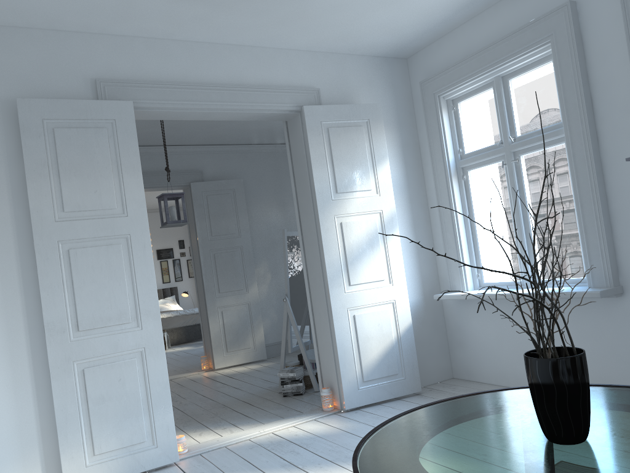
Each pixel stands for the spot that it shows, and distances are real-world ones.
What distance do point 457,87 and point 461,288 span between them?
1595mm

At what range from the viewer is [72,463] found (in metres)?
3.17

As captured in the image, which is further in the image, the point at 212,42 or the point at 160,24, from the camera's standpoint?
the point at 212,42

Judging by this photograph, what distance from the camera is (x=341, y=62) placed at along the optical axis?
14.6 ft

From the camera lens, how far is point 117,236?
3.41 m

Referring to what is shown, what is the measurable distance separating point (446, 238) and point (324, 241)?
1083 mm

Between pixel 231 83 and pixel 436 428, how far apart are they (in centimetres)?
291

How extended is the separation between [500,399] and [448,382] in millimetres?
2481

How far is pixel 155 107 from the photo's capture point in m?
3.67

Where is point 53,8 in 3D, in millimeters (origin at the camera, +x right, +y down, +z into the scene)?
(-1512, -1377, 3158)

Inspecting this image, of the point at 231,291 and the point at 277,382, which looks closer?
the point at 277,382

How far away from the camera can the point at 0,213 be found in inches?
125

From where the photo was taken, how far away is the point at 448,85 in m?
4.32

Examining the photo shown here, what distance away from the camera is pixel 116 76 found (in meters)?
3.57

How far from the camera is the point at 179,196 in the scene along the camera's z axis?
543cm

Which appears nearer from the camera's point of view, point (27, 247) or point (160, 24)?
point (27, 247)

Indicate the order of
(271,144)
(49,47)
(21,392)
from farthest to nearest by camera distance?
(271,144), (49,47), (21,392)

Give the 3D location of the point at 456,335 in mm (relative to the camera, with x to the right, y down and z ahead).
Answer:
(1202, 752, 4623)

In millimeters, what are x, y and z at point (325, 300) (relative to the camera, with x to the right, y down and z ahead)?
(78, 418, 4198)

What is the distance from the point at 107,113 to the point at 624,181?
126 inches

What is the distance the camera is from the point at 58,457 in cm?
320

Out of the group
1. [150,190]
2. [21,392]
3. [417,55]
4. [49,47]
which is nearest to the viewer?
[21,392]

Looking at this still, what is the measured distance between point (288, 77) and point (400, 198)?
1.35 m
